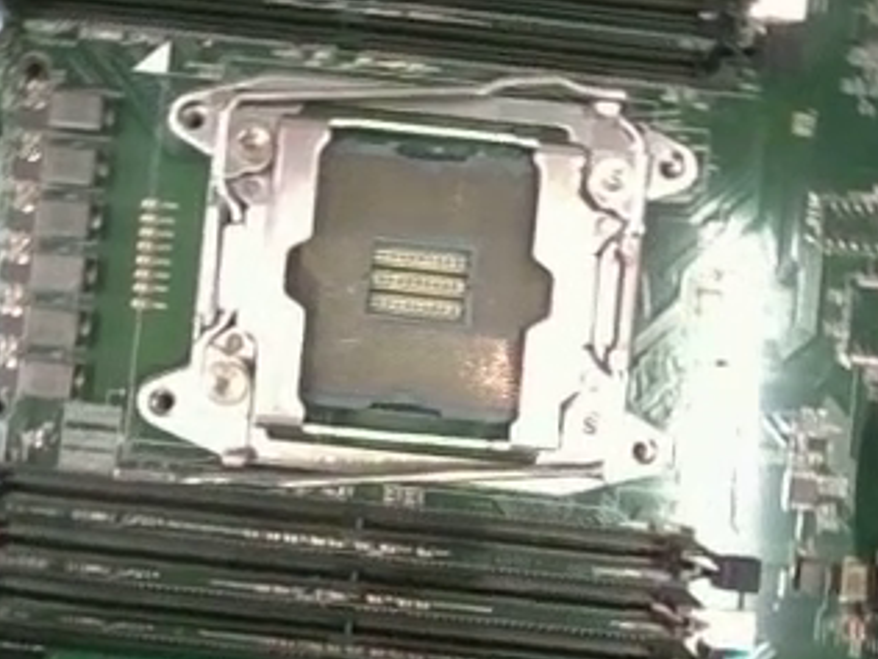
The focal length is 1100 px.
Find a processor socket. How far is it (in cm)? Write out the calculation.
Pixel: (423, 251)
Edges: (412, 477), (426, 91)
Size in pixels = sqrt((426 - 412)^2 + (477 - 91)^2) = 386 px
Real size: about 7.5 cm
Distance = focal length * real size / size in pixels = 1100 * 7.5 / 386 = 21.4 cm
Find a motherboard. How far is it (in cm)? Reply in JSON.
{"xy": [287, 265], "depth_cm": 21.0}
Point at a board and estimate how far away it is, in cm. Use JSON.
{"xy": [868, 259], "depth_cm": 21.5}
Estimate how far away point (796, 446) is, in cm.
21.4
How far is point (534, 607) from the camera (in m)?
0.211
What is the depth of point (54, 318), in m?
0.207
